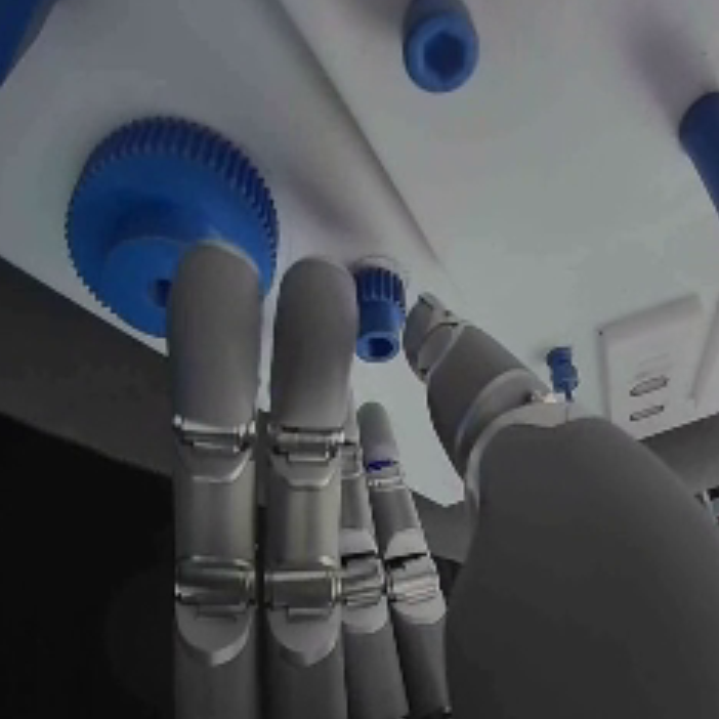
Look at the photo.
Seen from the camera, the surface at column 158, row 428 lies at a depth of 21.4 centimetres.
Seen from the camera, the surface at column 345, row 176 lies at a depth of 11.5 centimetres.
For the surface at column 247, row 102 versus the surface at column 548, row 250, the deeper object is the surface at column 548, row 250.
